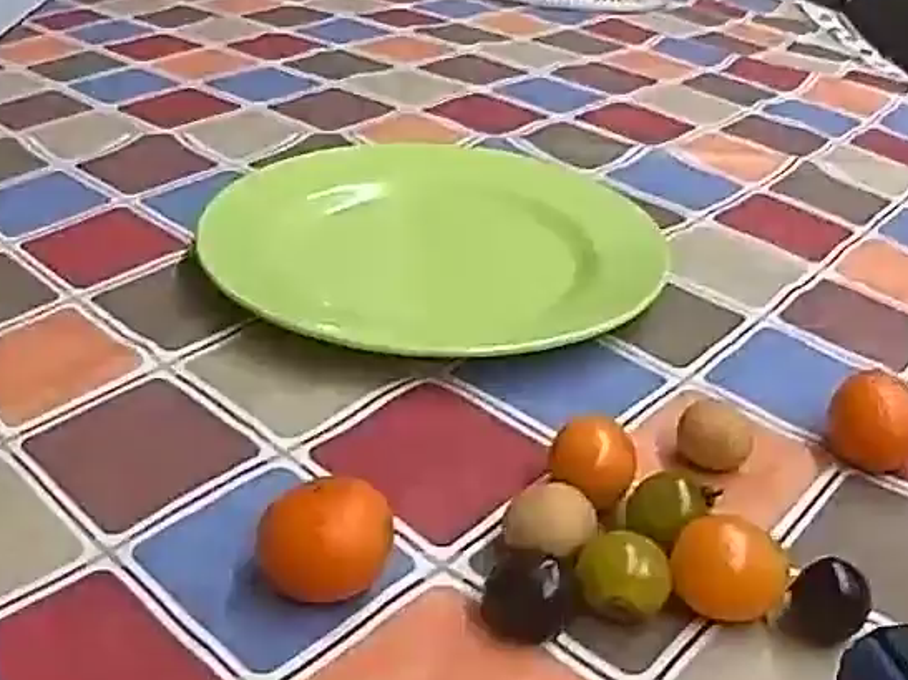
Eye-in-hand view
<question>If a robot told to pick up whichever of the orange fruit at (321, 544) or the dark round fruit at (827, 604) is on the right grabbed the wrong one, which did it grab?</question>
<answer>The orange fruit</answer>
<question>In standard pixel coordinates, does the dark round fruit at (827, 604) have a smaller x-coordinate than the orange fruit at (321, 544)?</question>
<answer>No</answer>
